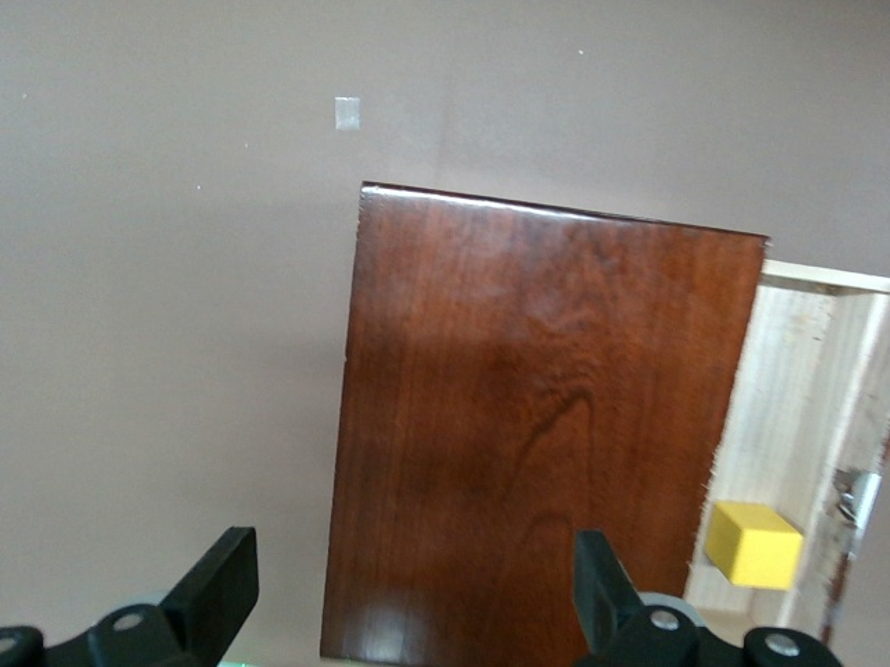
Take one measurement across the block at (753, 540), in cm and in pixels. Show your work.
Physical span ≈ 7.0 cm
Edge pixels: (743, 586), (762, 505)
Apparent span = √((762 − 743)² + (586 − 505)²) = 83 px
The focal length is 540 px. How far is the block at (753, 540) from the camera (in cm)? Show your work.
Distance = focal length × physical span ÷ apparent span = 540 × 7.0 ÷ 83 = 45.5 cm
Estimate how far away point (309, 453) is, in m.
0.588
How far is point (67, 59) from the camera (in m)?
0.513
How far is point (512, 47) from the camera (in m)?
0.506
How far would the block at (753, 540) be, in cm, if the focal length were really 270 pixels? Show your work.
Distance = focal length × physical span ÷ apparent span = 270 × 7.0 ÷ 83 = 22.8 cm
